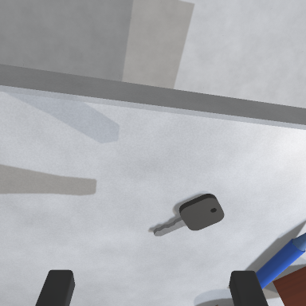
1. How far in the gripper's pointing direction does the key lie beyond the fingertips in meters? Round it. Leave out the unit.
0.05
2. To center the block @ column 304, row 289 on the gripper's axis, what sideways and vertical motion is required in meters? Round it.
right: 0.12, down: 0.10
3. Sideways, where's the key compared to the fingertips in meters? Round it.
right: 0.03
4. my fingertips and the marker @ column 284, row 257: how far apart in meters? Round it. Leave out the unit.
0.13
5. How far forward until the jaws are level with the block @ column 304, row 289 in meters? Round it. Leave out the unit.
0.07
